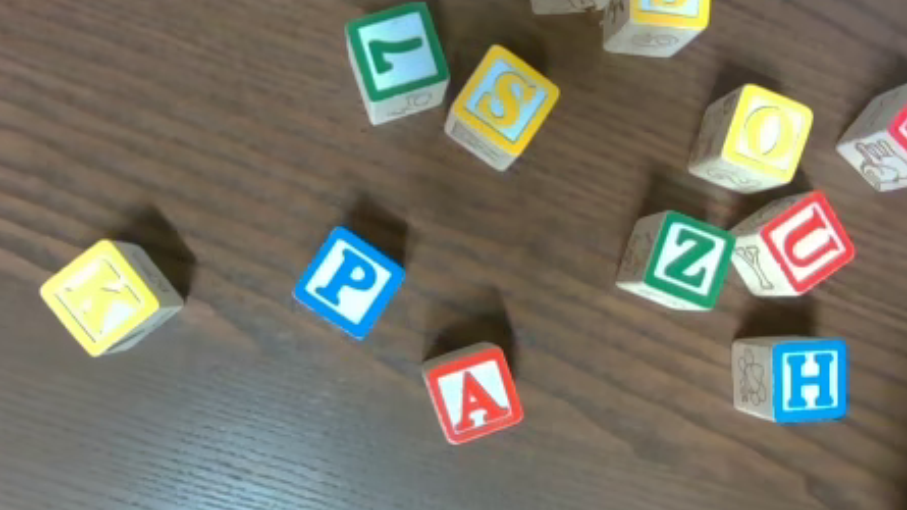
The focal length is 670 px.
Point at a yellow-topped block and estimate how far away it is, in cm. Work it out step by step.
Pixel: (109, 294)
Opposite edges: (80, 257), (141, 336)
Size in pixels = sqrt((141 - 80)**2 + (336 - 257)**2) = 100 px
Physical size ~ 3.3 cm
Depth = focal length * physical size / size in pixels = 670 * 3.3 / 100 = 22.1 cm
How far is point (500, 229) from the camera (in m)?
0.27
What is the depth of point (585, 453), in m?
0.28
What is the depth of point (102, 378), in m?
0.26
